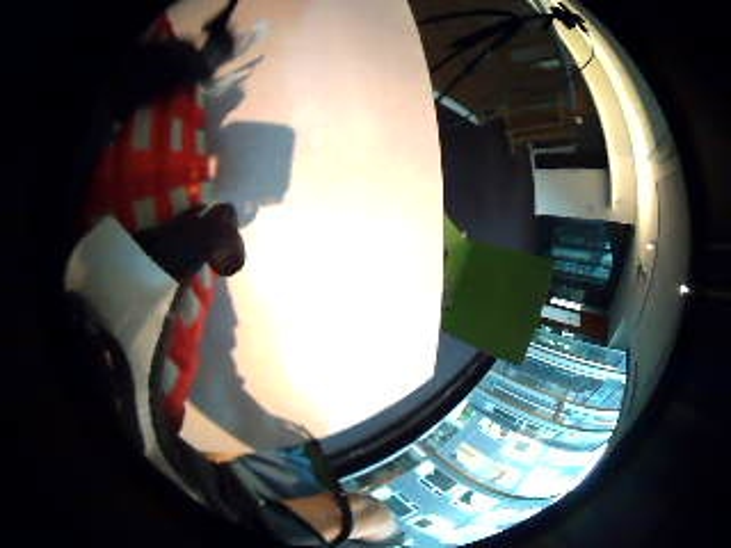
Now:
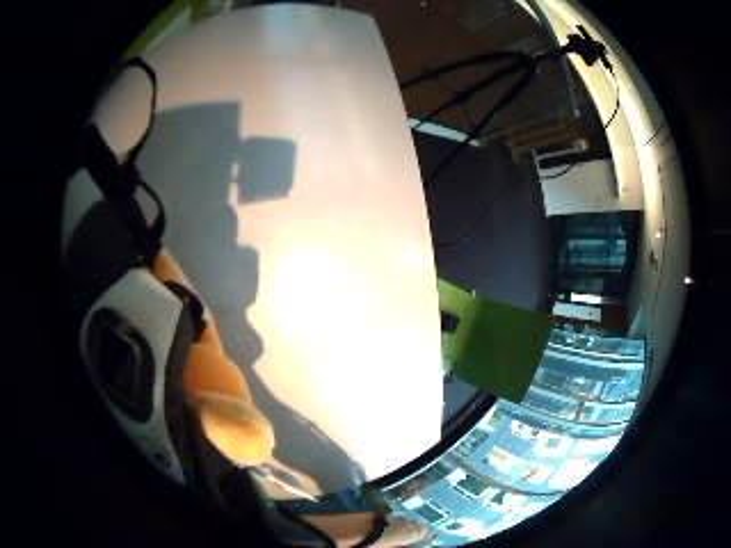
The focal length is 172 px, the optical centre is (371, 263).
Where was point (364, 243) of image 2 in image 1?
out of view
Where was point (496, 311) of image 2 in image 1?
[491, 255]
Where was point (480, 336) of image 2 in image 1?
[473, 282]
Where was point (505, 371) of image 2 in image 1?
[504, 322]
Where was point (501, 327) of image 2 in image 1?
[496, 272]
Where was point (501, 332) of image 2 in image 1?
[497, 277]
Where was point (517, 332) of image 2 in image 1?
[515, 277]
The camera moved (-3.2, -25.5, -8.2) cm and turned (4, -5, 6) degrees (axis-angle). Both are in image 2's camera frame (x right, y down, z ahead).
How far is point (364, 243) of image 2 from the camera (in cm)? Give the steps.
Same point in image 1: out of view, so can't triangulate
Depth by eye ≈ 14.2 cm
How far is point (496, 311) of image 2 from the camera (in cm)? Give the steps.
Same point in image 1: (491, 255)
Lens distortion: too large to triangulate
Depth by eye ≈ 63.5 cm
